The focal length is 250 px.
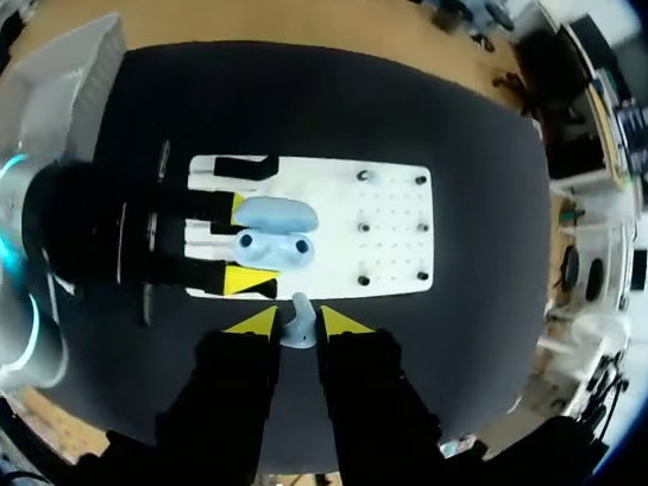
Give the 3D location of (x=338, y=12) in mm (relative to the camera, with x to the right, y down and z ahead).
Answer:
(116, -1402, 1056)

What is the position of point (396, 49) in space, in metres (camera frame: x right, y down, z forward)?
(0.455, -1.130, 1.121)

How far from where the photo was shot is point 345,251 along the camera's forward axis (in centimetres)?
28.2

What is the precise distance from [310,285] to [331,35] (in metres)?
1.43

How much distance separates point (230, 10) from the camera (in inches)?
36.72

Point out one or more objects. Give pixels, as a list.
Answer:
- earbud (300, 329)

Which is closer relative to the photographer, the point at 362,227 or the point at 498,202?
the point at 362,227

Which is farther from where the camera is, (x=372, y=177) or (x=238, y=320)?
(x=372, y=177)

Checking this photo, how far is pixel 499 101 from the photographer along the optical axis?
1.27 m

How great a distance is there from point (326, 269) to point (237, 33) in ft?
4.66

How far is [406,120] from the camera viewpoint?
1.002 ft

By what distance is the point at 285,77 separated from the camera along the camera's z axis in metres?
0.27

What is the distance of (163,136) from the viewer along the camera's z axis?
243mm

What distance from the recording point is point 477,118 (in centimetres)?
33.5

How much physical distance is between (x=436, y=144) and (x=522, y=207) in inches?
8.86

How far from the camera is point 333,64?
285 mm

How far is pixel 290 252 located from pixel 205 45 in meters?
0.34

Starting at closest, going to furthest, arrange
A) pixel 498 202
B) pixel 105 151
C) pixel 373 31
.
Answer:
pixel 105 151 < pixel 498 202 < pixel 373 31
